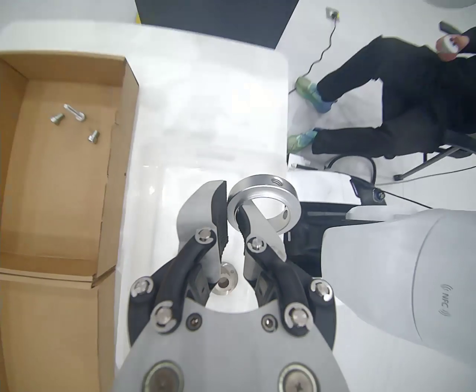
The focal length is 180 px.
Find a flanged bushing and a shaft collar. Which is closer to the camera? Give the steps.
Flanged bushing: at (231, 276), depth ≈ 30.1 cm
Shaft collar: at (256, 185), depth ≈ 11.3 cm
Comparison: 11.3 < 30.1
Answer: shaft collar
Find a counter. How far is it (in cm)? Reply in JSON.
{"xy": [208, 130], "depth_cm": 33.0}
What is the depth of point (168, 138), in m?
0.316
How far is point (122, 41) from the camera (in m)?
0.310
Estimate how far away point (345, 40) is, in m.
1.291
